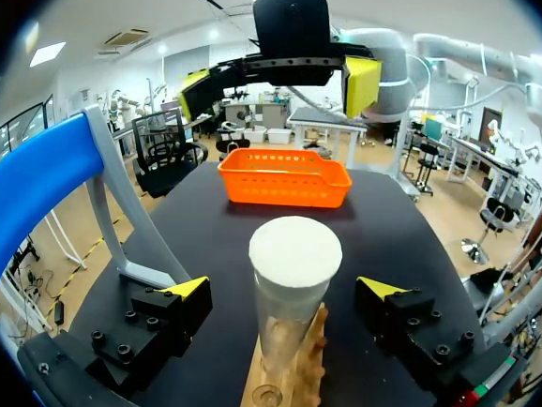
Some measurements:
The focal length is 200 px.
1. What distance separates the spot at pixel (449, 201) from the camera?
192.1 cm
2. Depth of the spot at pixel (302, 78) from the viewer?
15.4 cm
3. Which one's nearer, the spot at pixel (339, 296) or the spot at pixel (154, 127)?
the spot at pixel (339, 296)
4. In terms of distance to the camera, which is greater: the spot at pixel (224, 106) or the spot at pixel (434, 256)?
the spot at pixel (224, 106)
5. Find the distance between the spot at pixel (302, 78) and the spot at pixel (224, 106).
399.4 cm
